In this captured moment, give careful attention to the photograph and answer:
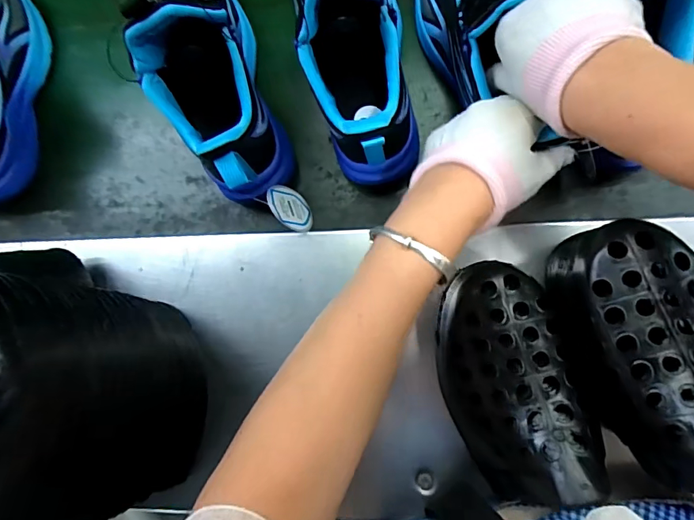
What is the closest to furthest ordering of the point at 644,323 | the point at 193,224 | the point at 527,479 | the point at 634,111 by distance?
the point at 634,111 → the point at 644,323 → the point at 527,479 → the point at 193,224

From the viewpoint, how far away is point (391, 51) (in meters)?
0.33

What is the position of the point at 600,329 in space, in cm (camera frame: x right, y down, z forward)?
(14.5, 4.0, 25.3)

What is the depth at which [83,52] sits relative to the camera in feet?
1.57

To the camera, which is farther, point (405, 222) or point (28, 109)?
point (28, 109)

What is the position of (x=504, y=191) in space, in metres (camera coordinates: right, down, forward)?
(0.095, -0.041, 0.263)

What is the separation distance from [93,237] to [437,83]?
1.218 feet

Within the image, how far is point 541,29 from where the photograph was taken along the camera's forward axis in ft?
0.83

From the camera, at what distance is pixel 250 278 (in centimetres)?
41.1

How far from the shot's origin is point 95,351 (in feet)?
0.95

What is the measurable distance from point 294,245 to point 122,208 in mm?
188

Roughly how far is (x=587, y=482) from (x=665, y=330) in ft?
0.30

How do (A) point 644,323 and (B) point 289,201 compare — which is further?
(B) point 289,201

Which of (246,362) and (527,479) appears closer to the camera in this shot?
(527,479)

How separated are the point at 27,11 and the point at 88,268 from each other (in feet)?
0.92

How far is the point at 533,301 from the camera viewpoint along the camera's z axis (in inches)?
11.18

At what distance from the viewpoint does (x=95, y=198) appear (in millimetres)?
467

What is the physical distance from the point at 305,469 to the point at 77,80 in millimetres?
464

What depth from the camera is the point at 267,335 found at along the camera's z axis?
0.41 meters

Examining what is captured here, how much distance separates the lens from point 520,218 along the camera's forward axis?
40.6cm

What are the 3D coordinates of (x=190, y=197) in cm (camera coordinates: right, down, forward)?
(-15.2, -6.2, 44.6)

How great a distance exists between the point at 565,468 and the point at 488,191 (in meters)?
0.16

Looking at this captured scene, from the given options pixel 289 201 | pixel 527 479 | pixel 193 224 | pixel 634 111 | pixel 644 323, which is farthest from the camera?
pixel 193 224
